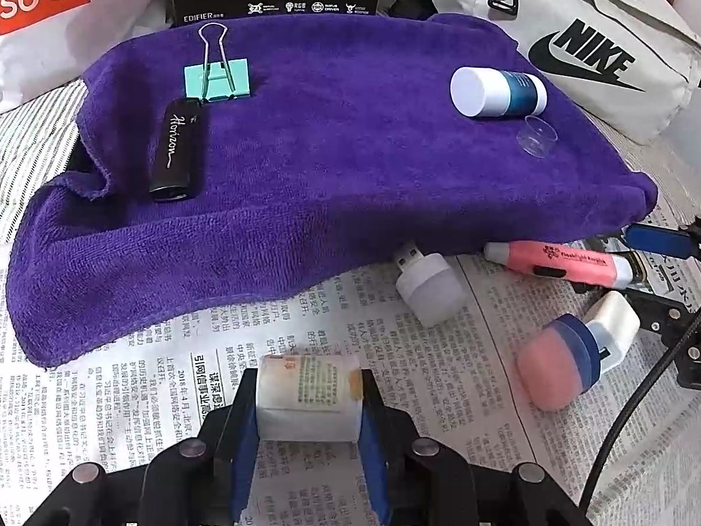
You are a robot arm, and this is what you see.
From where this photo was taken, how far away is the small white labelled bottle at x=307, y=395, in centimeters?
10.1
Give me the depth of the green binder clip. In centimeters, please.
19.6
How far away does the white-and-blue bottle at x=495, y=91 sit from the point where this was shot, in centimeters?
18.6
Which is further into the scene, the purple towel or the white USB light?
purple towel
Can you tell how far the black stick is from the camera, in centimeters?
16.3
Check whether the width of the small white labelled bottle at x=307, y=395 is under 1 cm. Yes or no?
No
